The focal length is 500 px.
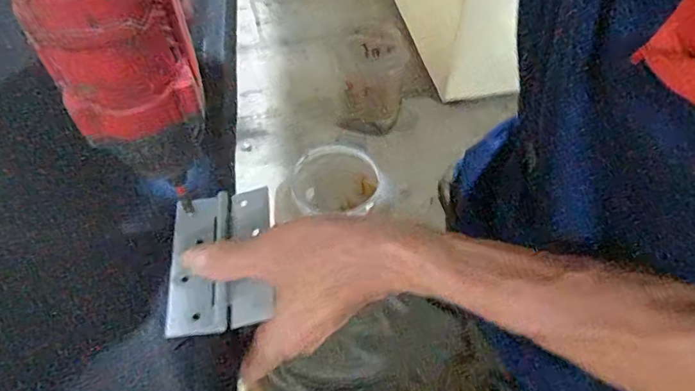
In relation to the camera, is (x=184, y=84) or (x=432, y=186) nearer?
(x=184, y=84)

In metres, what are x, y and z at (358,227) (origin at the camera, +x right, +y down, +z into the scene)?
(0.006, 0.018, 0.277)

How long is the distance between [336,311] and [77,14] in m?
0.188

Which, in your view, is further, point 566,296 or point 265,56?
point 265,56

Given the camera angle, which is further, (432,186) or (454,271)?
(432,186)

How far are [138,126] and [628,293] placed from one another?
10.41 inches

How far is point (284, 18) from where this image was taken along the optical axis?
1.244 m

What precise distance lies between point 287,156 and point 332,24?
0.485 metres

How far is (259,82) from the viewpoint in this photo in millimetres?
1058

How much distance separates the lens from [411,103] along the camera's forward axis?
988 millimetres

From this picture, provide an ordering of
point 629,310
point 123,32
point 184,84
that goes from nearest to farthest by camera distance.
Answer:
1. point 123,32
2. point 184,84
3. point 629,310

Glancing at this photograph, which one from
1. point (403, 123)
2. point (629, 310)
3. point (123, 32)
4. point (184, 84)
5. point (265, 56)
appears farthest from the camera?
point (265, 56)

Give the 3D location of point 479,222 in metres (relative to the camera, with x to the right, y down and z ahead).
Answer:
(0.136, 0.028, 0.515)

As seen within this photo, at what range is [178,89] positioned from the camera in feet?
0.756

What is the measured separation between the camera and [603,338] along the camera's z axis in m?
0.262

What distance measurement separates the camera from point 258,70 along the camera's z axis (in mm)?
1079

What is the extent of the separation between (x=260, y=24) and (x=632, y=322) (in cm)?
112.6

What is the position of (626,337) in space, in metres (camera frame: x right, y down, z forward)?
(0.145, 0.074, 0.258)

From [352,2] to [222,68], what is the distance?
958mm

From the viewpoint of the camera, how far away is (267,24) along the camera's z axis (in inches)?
47.96

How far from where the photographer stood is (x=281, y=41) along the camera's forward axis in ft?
3.827

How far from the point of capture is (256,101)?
1.035 metres
